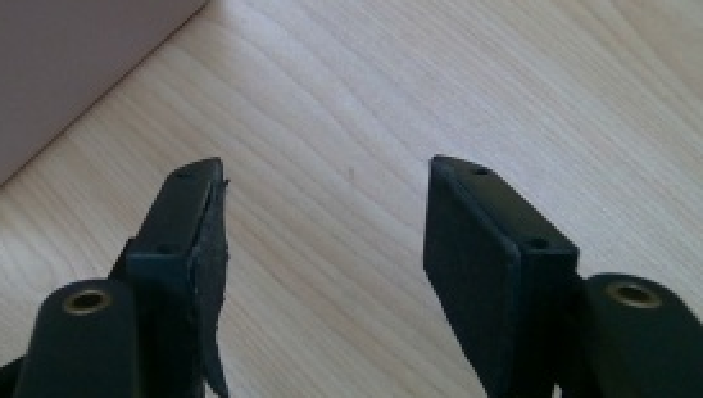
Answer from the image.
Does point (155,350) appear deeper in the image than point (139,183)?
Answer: no
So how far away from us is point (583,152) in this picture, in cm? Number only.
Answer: 22.4
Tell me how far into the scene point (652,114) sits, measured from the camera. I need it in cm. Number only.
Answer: 23.0
